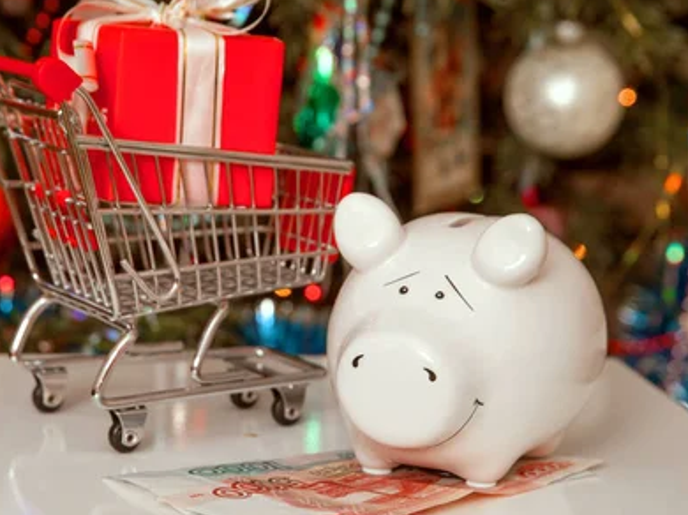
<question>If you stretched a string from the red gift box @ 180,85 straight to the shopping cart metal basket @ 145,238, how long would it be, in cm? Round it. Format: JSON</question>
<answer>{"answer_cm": 6}</answer>
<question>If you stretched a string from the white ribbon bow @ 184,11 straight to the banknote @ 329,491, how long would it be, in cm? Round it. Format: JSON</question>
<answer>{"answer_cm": 18}</answer>
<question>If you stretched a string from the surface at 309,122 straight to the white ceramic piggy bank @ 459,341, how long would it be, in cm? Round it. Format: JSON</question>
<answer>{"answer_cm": 31}</answer>
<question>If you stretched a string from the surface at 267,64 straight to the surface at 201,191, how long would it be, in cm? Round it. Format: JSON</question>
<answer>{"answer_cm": 5}</answer>
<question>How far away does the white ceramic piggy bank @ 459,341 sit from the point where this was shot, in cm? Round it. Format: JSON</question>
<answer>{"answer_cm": 64}</answer>
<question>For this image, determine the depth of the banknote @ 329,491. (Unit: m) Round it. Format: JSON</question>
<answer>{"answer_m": 0.65}</answer>
